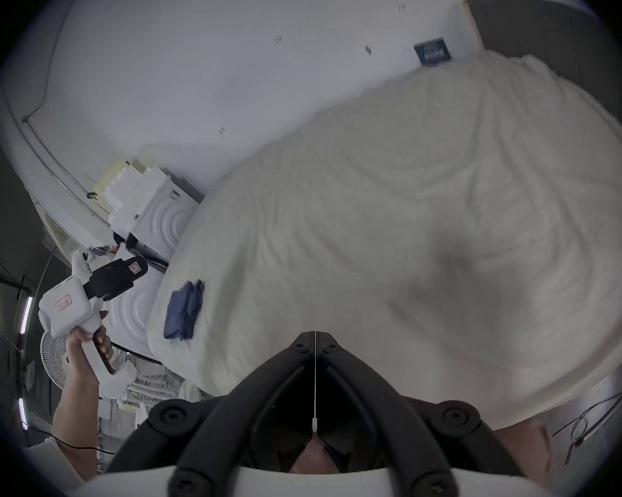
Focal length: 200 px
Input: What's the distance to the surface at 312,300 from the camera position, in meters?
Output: 0.325
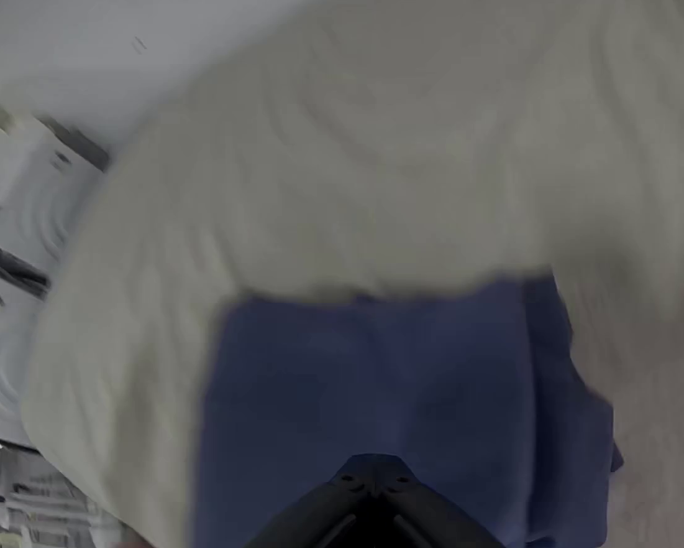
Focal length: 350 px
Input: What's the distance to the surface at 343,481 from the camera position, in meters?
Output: 0.084
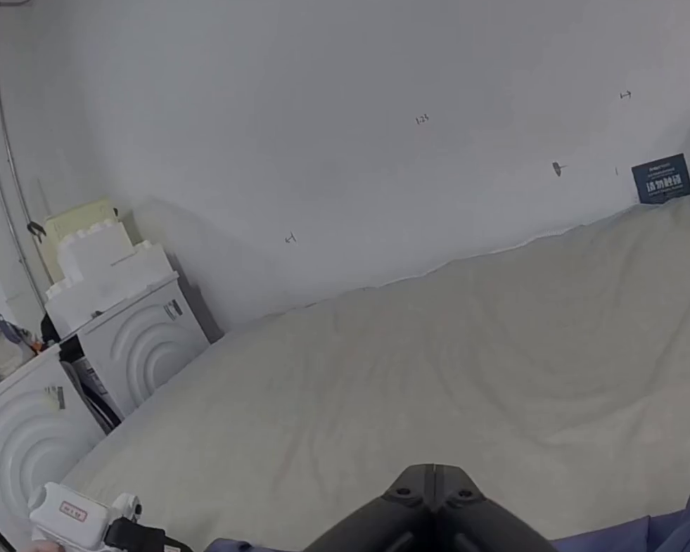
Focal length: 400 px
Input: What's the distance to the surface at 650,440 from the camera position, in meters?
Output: 0.284
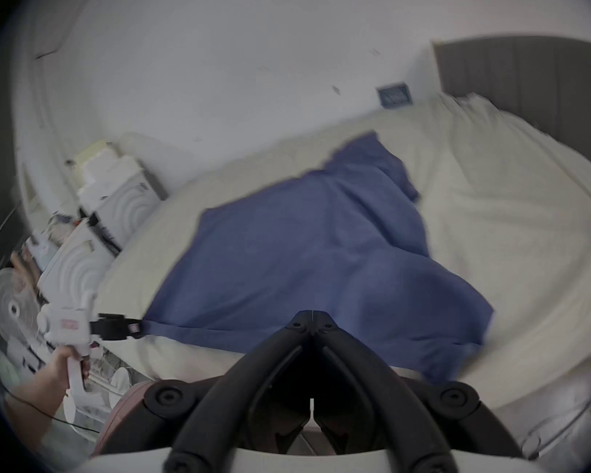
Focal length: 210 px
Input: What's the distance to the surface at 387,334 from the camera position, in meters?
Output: 0.195
